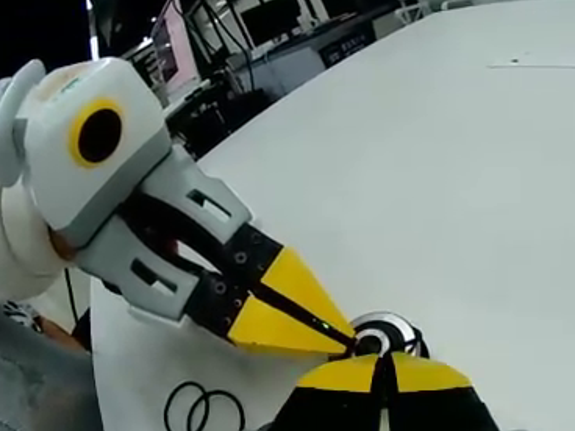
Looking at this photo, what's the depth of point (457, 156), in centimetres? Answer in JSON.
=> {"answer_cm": 23.2}
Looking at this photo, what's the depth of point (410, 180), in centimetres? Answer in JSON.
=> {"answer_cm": 24.0}
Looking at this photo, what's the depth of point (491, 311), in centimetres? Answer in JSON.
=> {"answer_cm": 12.9}
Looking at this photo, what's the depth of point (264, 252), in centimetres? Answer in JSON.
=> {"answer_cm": 14.7}
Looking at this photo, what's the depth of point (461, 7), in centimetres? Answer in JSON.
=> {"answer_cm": 151.8}
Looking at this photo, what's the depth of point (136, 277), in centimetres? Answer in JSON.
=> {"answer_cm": 13.8}
